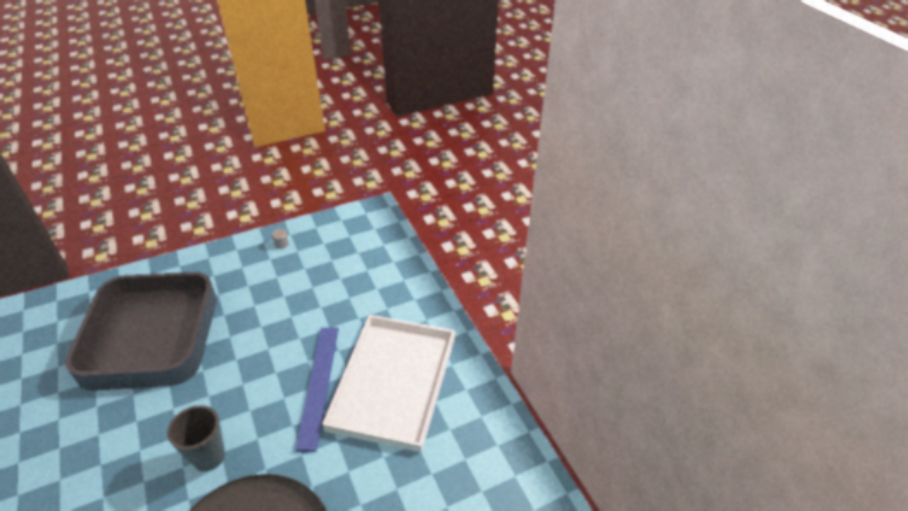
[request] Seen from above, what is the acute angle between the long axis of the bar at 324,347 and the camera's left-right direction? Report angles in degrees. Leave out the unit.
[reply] 89
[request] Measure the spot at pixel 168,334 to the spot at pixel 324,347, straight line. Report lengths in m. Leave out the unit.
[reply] 0.250
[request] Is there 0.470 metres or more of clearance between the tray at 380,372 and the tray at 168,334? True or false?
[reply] false
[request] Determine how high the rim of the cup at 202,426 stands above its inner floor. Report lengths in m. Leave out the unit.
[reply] 0.074
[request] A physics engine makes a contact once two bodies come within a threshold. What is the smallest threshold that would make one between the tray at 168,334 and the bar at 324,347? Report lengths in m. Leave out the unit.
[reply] 0.172
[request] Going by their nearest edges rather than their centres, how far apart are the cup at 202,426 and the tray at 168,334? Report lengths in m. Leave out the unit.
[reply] 0.111
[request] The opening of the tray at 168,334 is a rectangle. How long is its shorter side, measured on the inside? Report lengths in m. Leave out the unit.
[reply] 0.168
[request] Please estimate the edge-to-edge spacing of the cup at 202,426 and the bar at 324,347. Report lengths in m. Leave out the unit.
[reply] 0.092
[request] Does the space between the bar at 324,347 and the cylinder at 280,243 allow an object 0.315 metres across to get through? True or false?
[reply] false
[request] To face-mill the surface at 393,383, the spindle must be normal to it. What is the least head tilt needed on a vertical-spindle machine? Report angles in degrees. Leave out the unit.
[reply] 0
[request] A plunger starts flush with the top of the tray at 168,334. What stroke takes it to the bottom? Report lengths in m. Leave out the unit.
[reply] 0.032
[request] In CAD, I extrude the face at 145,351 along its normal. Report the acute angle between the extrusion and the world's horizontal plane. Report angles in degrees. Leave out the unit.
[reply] 90
